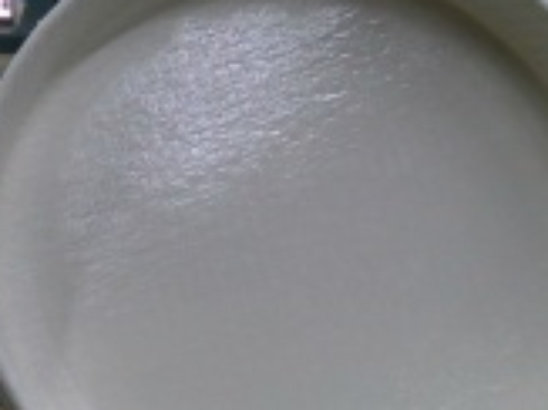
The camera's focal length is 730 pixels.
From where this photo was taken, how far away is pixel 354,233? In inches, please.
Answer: Seen from the camera, pixel 354,233 lies at a depth of 3.4 in.
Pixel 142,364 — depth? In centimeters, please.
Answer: Pixel 142,364 lies at roughly 7.7 cm from the camera.
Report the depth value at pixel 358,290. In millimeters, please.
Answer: Pixel 358,290 is at a depth of 84 mm.
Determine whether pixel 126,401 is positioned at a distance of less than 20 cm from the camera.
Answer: yes
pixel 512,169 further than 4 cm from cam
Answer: yes
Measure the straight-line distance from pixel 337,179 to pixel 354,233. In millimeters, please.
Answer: Measured point to point, pixel 337,179 and pixel 354,233 are 7 mm apart.
